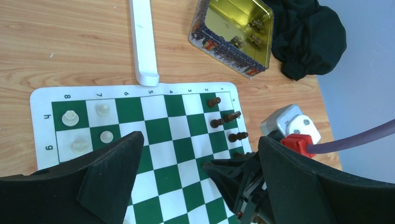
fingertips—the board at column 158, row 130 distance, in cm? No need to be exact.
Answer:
17cm
